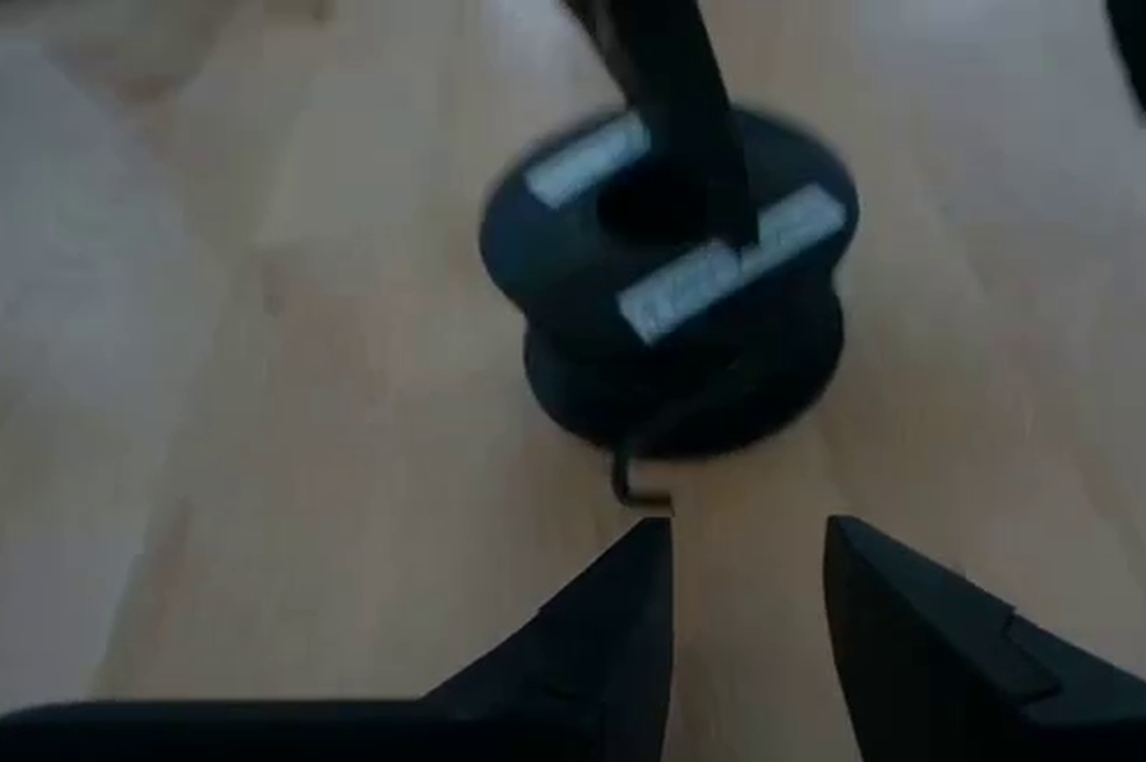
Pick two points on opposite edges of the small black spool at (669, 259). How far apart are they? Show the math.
Physical size ≈ 6.9 cm
Opposite edges: (562, 135), (800, 412)
Size in the image = √((800 - 562)² + (412 - 135)²) = 365 px
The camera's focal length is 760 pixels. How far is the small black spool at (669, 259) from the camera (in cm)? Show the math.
Distance = focal length × physical size / size in the image = 760 × 6.9 / 365 = 14.4 cm
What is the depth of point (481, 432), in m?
0.148
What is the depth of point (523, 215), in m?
0.135
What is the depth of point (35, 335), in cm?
17.9
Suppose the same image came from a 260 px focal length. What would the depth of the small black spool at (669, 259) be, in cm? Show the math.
Distance = focal length × physical size / size in the image = 260 × 6.9 / 365 = 4.9 cm
